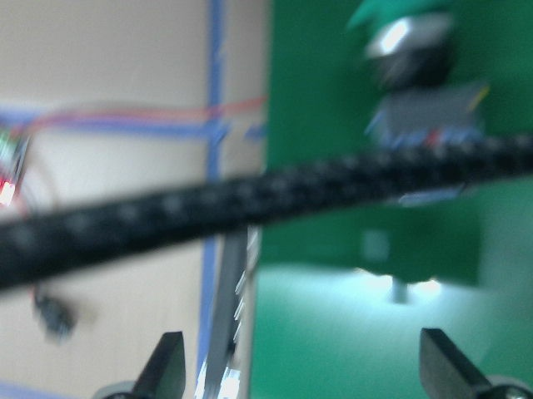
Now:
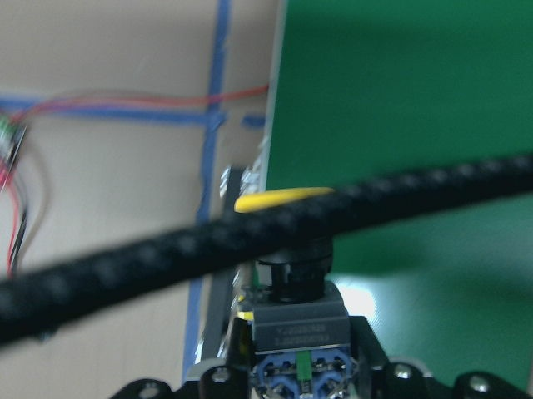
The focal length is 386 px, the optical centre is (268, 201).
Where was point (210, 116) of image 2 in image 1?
[211, 129]
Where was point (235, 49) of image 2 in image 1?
[235, 54]
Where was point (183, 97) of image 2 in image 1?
[182, 109]
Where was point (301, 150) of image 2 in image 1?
hidden
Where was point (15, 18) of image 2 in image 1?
[7, 26]
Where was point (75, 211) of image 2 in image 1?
hidden
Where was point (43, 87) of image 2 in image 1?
[41, 99]
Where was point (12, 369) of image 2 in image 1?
[37, 370]
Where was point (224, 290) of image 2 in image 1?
[222, 326]
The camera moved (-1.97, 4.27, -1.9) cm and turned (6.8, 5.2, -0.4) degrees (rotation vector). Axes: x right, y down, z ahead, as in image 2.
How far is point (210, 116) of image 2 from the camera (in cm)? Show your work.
Same point in image 1: (211, 129)
Lens distortion: small
Corrected for the turn = (211, 129) rotated by (-6.8, -5.2, 0.4) degrees = (176, 174)
Disparity in y = 174 - 116 = 58 px
Pixels from centre = 174 - 201 = -27 px
Depth = (focal length × move down - pixels from centre × move ahead) / disparity = (386 × 4.27 - (-27) × (-1.9)) / 58 = (1648.22 - 51.3) / 58 = 1596.92 / 58 = 27.5 cm
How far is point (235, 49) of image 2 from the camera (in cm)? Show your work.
Same point in image 1: (235, 54)
Lens distortion: small
Corrected for the turn = (235, 54) rotated by (-6.8, -5.2, 0.4) degrees = (202, 103)
Disparity in y = 103 - 49 = 54 px
Pixels from centre = 103 - 201 = -98 px
Depth = (focal length × move down - pixels from centre × move ahead) / disparity = (386 × 4.27 - (-98) × (-1.9)) / 54 = (1648.22 - 186.2) / 54 = 1462.02 / 54 = 27.1 cm
